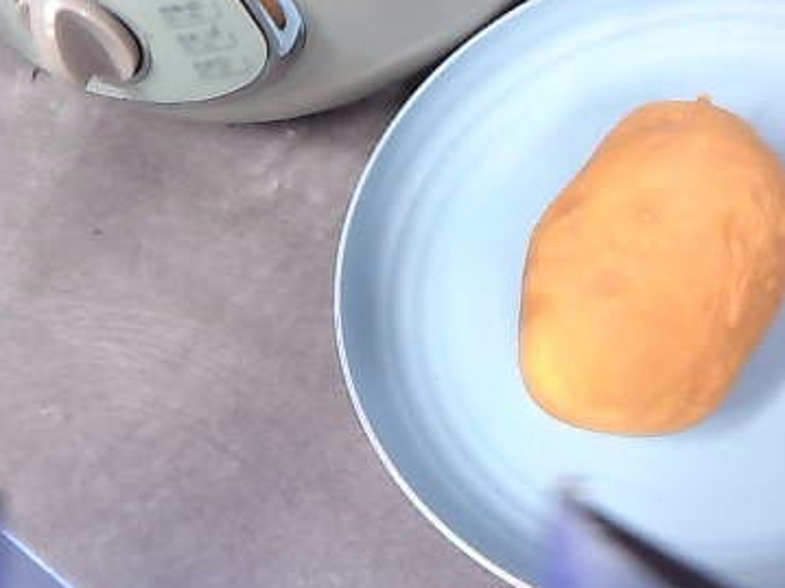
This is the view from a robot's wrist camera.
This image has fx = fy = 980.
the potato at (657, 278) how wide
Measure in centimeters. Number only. 6.0
